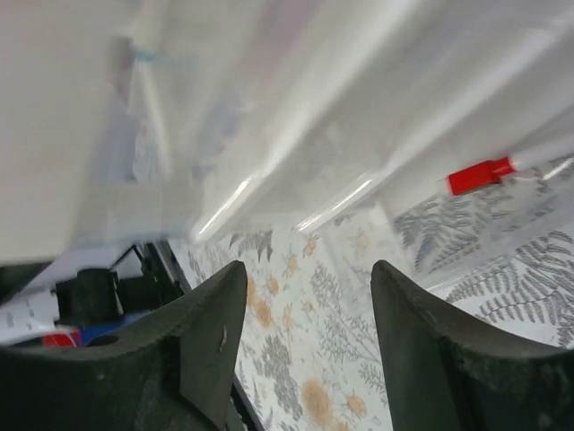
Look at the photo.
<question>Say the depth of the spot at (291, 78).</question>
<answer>12.2 cm.</answer>
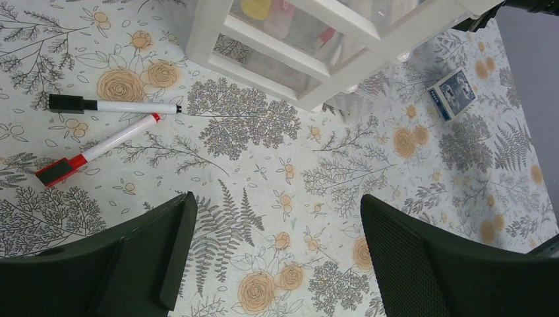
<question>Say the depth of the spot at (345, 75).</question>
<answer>26.9 cm.</answer>
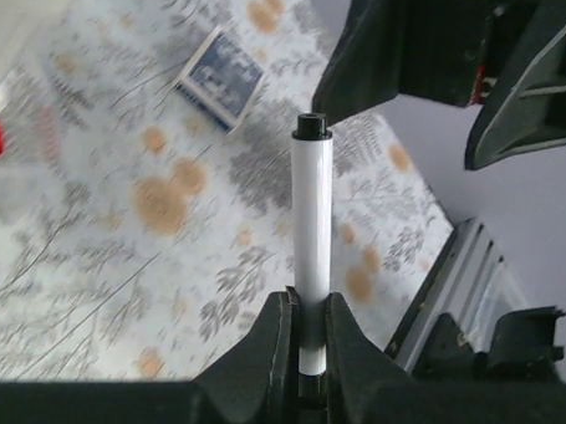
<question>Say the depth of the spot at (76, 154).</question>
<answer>37.7 cm.</answer>
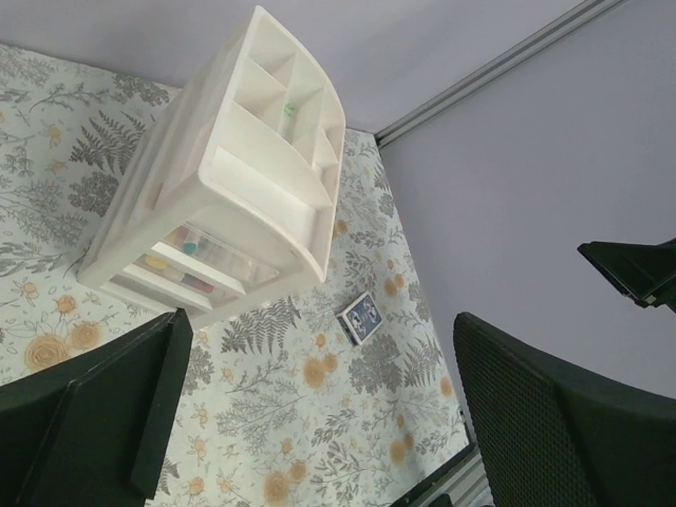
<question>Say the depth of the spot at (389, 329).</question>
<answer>86.7 cm.</answer>
